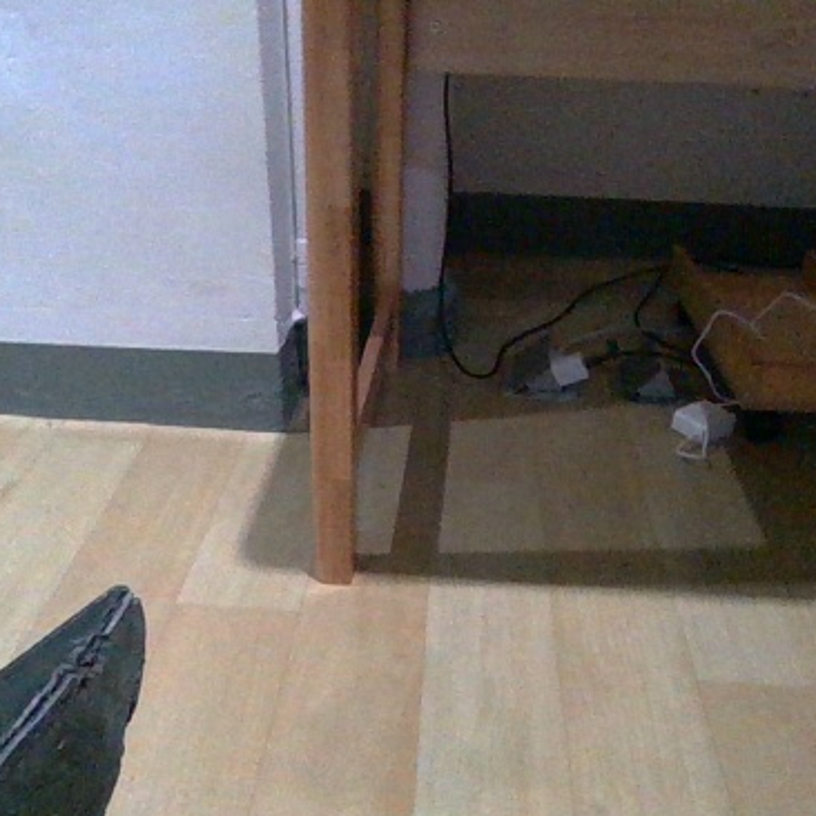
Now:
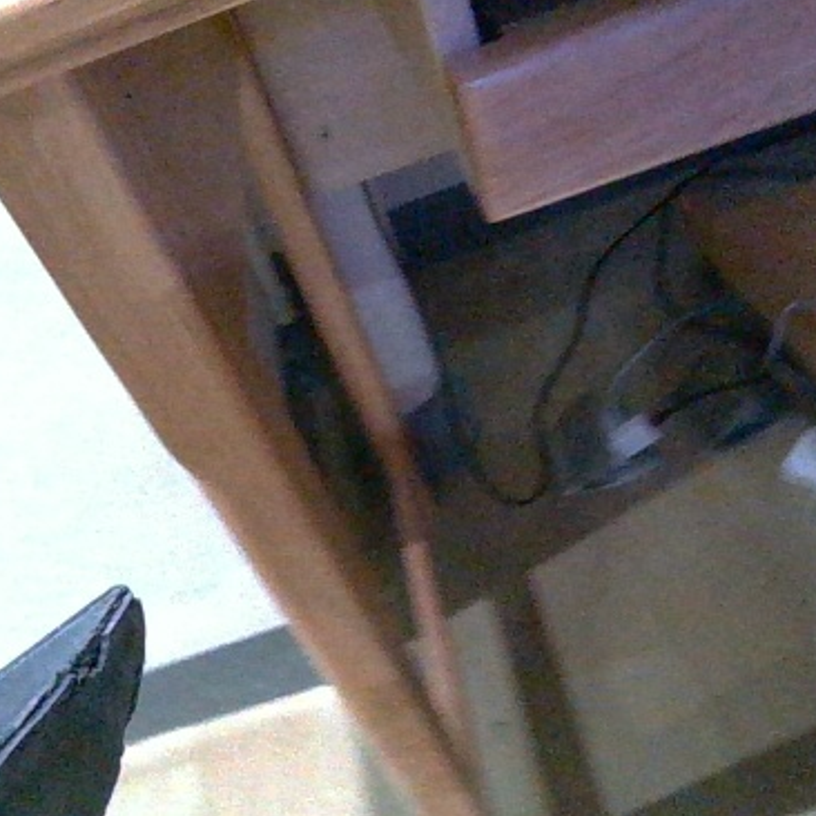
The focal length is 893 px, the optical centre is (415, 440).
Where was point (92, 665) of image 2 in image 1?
on the gripper
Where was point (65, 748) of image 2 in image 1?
on the gripper
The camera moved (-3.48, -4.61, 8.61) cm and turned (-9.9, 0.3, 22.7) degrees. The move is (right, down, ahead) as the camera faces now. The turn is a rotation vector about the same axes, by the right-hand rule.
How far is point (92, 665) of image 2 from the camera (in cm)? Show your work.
Match in image 1: it moves with the camera, so can't triangulate
Estimated depth ≈ 8.5 cm
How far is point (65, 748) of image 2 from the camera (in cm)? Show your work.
Match in image 1: it moves with the camera, so can't triangulate
Estimated depth ≈ 8.1 cm
